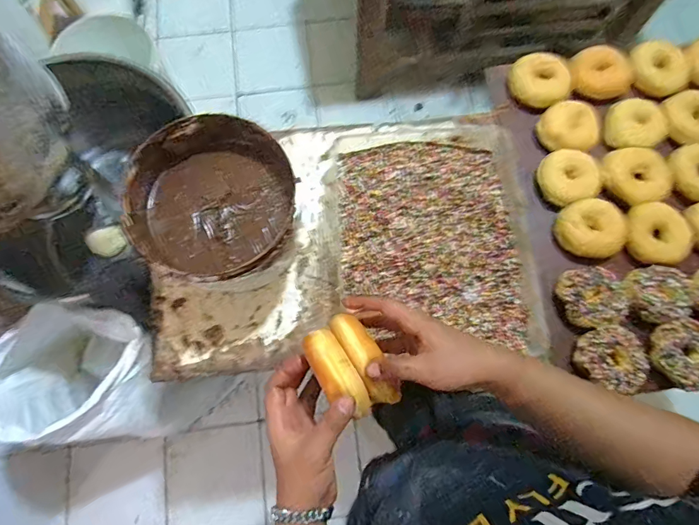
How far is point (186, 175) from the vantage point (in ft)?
1.924

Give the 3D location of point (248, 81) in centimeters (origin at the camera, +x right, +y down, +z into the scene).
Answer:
(-41.8, -74.9, 176.7)

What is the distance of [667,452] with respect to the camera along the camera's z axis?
37.2 centimetres

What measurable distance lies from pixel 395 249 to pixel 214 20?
1.789 meters

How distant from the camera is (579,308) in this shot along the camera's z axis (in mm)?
632

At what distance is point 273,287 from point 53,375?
2.361 feet

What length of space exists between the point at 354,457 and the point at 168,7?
201.3 cm

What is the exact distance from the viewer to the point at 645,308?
631mm

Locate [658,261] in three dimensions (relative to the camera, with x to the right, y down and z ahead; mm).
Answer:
(480, -1, 665)

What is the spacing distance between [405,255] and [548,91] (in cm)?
38.8

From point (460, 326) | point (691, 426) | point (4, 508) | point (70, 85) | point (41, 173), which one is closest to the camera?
point (691, 426)

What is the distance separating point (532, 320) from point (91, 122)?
1154mm

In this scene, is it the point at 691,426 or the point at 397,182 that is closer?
the point at 691,426

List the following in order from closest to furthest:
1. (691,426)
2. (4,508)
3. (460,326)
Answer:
1. (691,426)
2. (460,326)
3. (4,508)

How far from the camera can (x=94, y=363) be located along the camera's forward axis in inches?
43.63

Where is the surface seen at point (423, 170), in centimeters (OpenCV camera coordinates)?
(11.9, -14.9, 68.9)

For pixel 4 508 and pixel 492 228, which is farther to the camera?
pixel 4 508

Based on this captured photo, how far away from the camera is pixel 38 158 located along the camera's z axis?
27.77 inches

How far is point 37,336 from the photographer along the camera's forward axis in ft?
3.252

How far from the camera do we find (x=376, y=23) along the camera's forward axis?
150.8cm

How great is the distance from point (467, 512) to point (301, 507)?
5.91 inches

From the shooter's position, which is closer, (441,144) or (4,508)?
(441,144)

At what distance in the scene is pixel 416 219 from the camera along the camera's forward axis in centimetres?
68.6
